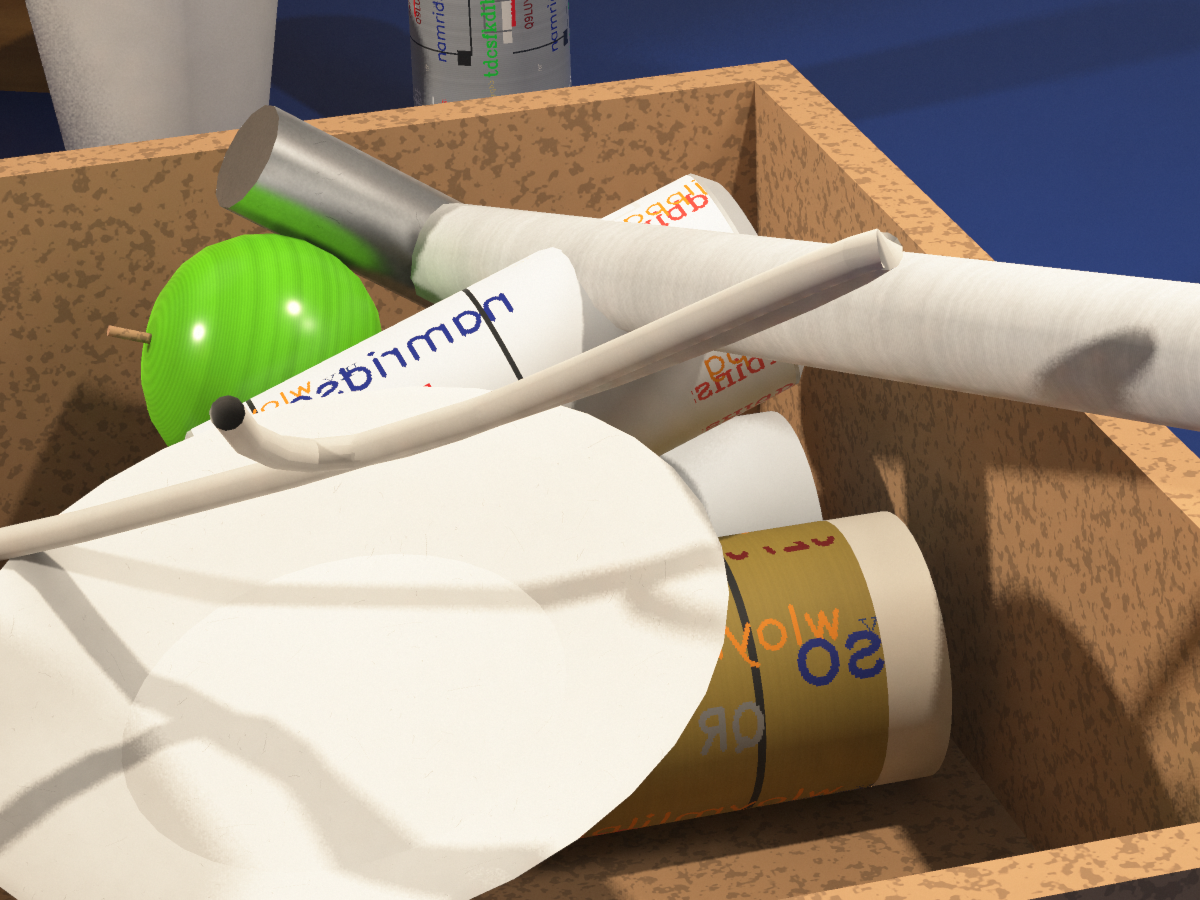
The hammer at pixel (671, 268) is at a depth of 0.753 meters.
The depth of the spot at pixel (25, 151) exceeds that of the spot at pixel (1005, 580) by 0.447 meters.
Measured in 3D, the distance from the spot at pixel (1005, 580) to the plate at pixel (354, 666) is 0.156 meters.
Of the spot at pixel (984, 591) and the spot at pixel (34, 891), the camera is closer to the spot at pixel (34, 891).
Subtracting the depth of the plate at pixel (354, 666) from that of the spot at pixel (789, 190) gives 0.181 meters.
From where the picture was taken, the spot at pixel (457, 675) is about 0.731 meters away.
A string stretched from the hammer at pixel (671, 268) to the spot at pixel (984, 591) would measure 0.121 meters.
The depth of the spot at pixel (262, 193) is 0.844 meters.
